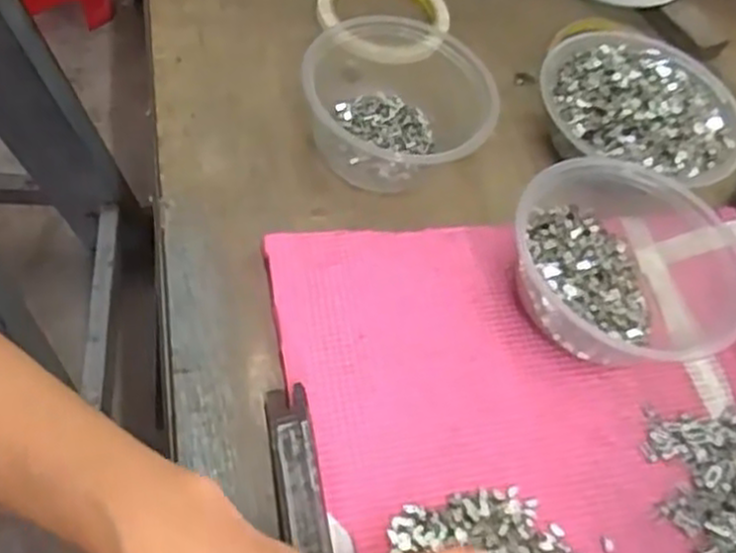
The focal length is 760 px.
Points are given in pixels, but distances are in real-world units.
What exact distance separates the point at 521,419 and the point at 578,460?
0.031m

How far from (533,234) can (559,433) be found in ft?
0.342

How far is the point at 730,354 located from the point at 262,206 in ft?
0.894

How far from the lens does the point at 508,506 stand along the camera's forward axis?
1.316 feet

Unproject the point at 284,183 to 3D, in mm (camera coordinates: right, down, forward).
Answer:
(-54, -59, 480)

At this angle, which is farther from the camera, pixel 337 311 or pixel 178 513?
pixel 337 311

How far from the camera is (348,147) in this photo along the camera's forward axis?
0.489 metres

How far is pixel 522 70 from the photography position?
22.34 inches

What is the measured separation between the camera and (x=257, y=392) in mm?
411

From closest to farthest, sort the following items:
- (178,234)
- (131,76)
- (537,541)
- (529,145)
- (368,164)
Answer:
(537,541)
(178,234)
(368,164)
(529,145)
(131,76)

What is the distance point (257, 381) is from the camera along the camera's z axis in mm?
413

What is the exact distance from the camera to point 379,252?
45.8cm

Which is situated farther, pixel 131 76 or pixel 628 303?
pixel 131 76

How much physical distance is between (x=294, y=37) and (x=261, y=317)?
224 millimetres

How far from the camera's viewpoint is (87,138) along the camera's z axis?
34.89 inches

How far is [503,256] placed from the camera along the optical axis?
474 mm

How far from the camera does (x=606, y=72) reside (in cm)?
49.8

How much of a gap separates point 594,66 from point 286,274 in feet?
0.785

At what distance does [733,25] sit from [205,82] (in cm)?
41.8

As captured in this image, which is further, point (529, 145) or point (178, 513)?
point (529, 145)

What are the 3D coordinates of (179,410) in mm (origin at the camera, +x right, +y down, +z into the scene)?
(-98, 67, 396)

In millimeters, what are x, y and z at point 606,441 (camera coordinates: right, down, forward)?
(116, 79, 434)

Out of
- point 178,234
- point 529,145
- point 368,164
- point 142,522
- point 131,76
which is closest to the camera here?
point 142,522
